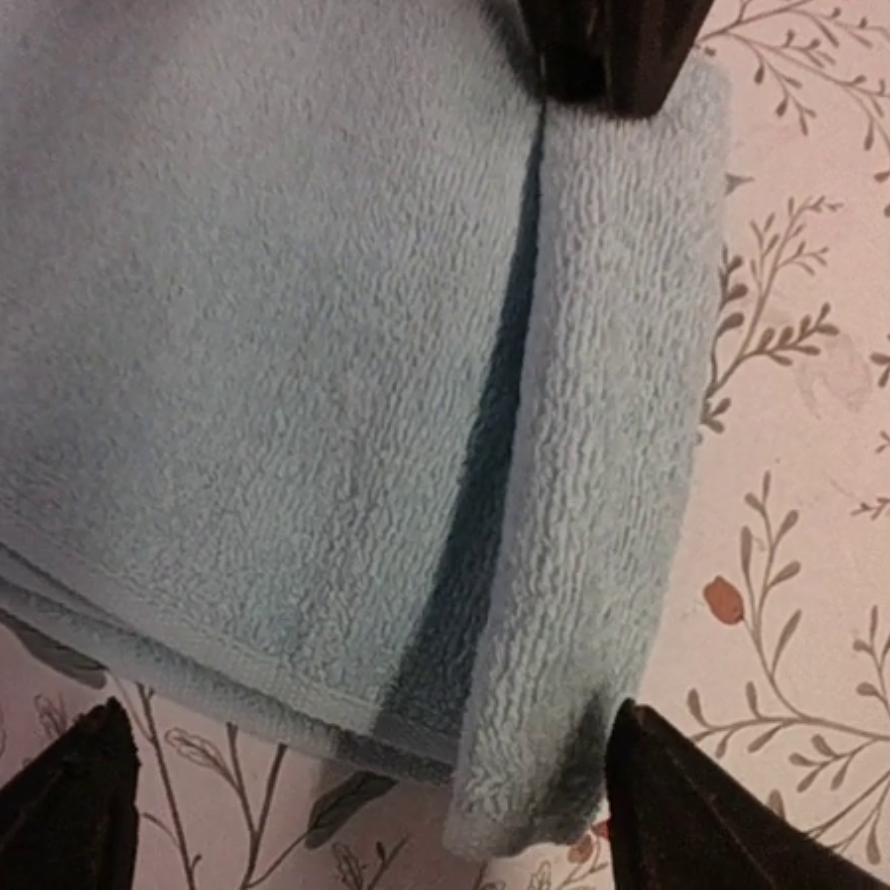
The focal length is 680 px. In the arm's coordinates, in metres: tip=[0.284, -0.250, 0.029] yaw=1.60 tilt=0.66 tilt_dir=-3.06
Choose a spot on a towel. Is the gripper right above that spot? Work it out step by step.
Towel: pixel (193, 280)
Going straight down, the gripper lands at: (376, 721)
Gap right in the image ≈ -0.036 m
Gap up in the image ≈ 0.081 m
Image right, in the arm's axes = (cos(yaw), sin(yaw)) = (cos(1.60), sin(1.60)) = (-0.029, 1.000)
Image up, in the arm's axes = (-sin(yaw), cos(yaw)) = (-1.000, -0.029)
Move = gap right · image right + gap up · image up = -0.036 · (-0.029, 1.000) + 0.081 · (-1.000, -0.029) = (-0.080, -0.038) m
Goal = tip + move = (0.284, -0.250) + (-0.080, -0.038) = (0.204, -0.288) m
Length of the move = √((-0.080)² + (-0.038)²) = 0.089 m
Lined up (within 0.02 m)? 0.089 ≥ 0.02, so no
